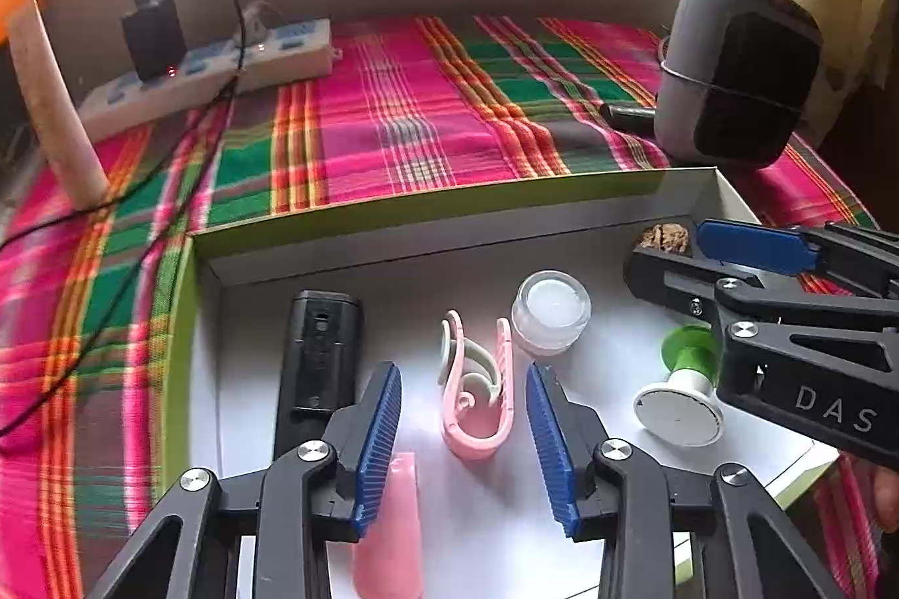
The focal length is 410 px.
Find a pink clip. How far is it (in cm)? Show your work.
Pixel: (479, 385)
Endpoints: (443, 385), (513, 383)
Size in the image = √((513 − 443)² + (385 − 383)²) = 70 px
Physical size ≈ 2.1 cm
Distance from the camera = focal length × physical size ÷ size in the image = 410 × 2.1 ÷ 70 = 12.3 cm
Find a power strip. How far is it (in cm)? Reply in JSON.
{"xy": [295, 51], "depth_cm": 25.5}
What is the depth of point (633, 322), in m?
0.158
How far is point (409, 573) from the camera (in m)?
0.081
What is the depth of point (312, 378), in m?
0.113
